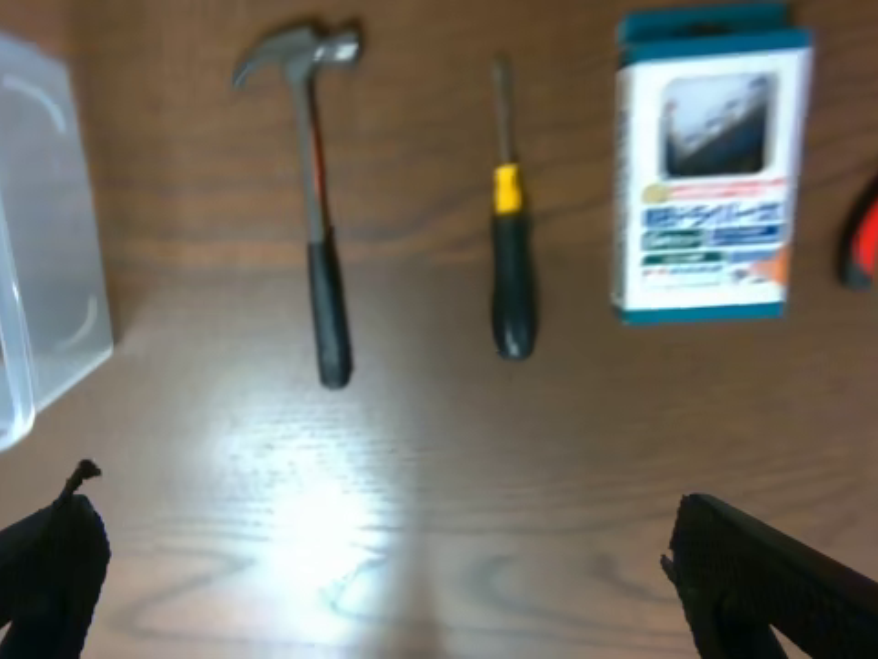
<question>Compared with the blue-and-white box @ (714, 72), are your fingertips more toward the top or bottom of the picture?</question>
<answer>bottom</answer>
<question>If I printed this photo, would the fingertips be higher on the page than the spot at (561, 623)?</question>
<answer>yes</answer>
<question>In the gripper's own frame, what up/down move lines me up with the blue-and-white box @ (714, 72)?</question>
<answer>6.5 cm up</answer>
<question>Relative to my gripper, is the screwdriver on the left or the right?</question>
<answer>right</answer>
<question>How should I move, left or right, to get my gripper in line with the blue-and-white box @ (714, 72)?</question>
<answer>right</answer>
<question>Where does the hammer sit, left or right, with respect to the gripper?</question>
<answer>left</answer>
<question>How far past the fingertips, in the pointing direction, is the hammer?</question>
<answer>roughly 24.4 cm</answer>
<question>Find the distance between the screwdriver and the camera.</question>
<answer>roughly 30.3 cm</answer>
